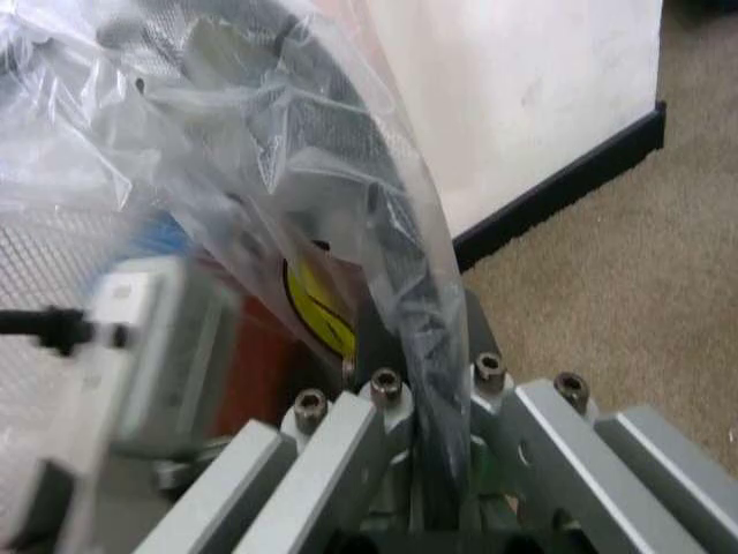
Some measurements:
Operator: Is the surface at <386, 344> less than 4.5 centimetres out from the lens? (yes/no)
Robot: No.
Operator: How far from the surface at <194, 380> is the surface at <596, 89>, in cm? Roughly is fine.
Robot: 56 centimetres.
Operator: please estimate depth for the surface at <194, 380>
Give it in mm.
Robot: 108 millimetres.
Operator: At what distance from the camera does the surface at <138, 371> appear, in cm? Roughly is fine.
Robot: 9 centimetres.
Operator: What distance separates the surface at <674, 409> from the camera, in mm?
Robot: 373 millimetres.
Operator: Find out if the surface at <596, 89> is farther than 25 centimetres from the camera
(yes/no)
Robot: Yes.
